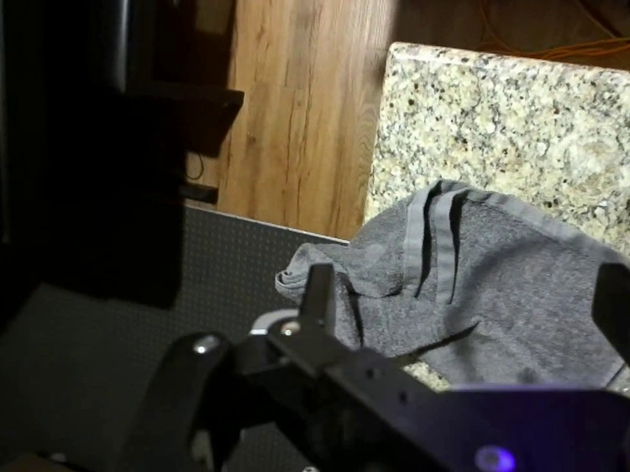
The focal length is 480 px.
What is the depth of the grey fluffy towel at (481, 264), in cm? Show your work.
Real size ≈ 20.7 cm
Edge pixels: (444, 375), (505, 195)
Size in pixels = √((505 − 444)² + (375 − 195)²) = 190 px
Distance = focal length × real size ÷ size in pixels = 480 × 20.7 ÷ 190 = 52.3 cm
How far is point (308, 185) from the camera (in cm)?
149.7
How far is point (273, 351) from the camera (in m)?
0.110
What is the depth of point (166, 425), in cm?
8.4
